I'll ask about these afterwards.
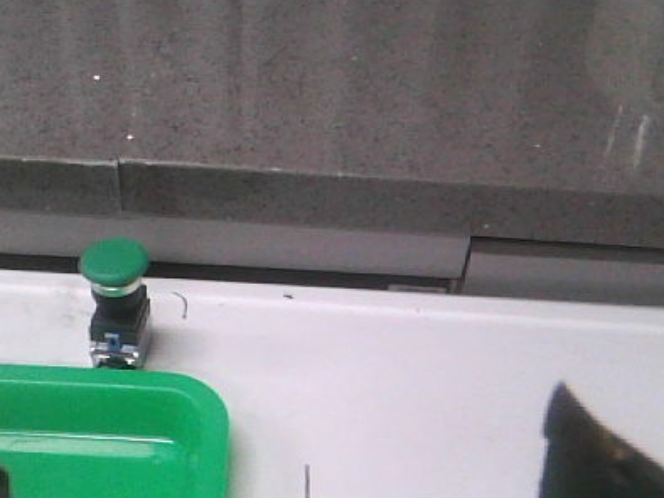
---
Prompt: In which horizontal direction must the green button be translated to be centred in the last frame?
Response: right

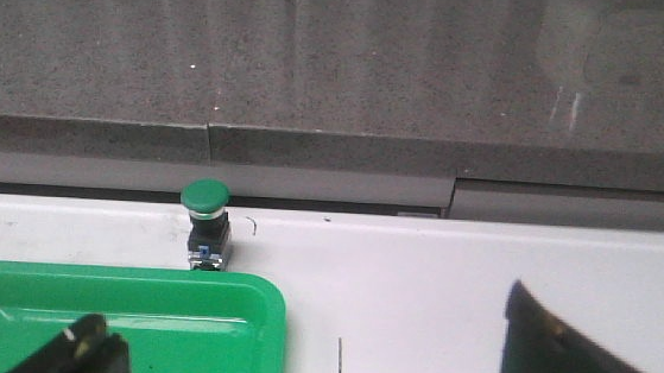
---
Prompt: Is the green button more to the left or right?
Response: left

